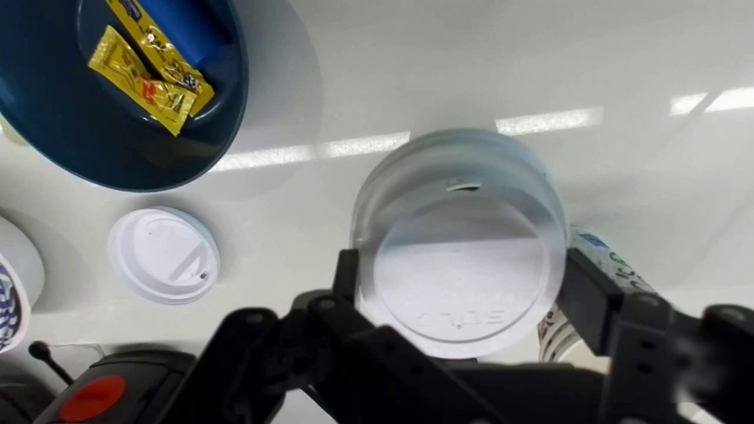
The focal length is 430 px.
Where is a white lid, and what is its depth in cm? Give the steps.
Pixel: (163, 254)
Opposite edges: (123, 216), (206, 292)
Size in pixels = sqrt((206 - 123)^2 + (292 - 216)^2) = 113 px
Physical size ≈ 9.3 cm
Depth = focal length * physical size / size in pixels = 430 * 9.3 / 113 = 35.4 cm
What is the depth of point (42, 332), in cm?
45.5
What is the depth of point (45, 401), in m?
0.49
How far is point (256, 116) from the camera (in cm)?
32.7
